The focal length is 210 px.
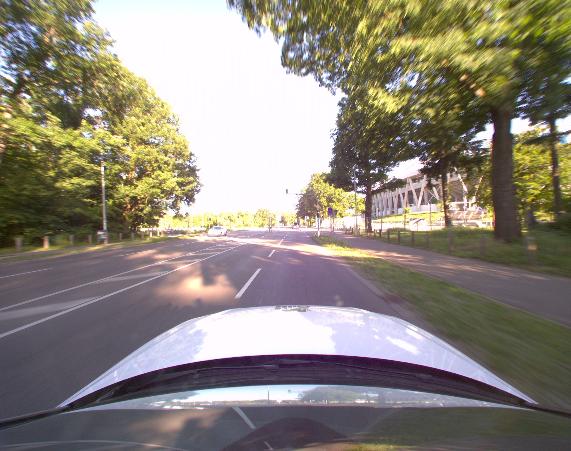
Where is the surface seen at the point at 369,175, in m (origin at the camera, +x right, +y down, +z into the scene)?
(9.41, -5.68, 25.10)

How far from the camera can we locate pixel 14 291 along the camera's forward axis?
5.00m

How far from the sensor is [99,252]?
476 inches

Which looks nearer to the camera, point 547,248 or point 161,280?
point 161,280

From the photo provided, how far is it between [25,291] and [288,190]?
77.5 ft

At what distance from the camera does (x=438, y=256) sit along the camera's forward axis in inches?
350

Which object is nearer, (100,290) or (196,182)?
(100,290)

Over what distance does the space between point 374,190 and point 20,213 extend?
31.1 metres

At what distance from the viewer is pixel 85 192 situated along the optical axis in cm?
2108

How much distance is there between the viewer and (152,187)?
2720 centimetres

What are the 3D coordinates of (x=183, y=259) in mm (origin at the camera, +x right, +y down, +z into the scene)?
(-4835, 1575, 9769)

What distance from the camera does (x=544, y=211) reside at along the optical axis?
1242 centimetres

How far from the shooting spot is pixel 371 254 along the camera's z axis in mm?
10233

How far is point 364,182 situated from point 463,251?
19.6 m

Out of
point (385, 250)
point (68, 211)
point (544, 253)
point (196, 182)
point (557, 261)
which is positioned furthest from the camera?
point (196, 182)

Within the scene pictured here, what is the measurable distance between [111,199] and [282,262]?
2487 centimetres

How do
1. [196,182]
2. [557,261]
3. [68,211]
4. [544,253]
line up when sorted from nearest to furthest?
[557,261] < [544,253] < [68,211] < [196,182]

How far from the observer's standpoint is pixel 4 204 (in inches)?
534

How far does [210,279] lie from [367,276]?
4480 millimetres

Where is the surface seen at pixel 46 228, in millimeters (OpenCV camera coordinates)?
(-18253, 305, 16033)

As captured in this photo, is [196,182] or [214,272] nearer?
[214,272]

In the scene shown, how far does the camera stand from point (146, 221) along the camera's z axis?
100.0ft

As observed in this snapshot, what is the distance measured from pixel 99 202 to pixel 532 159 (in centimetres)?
4362
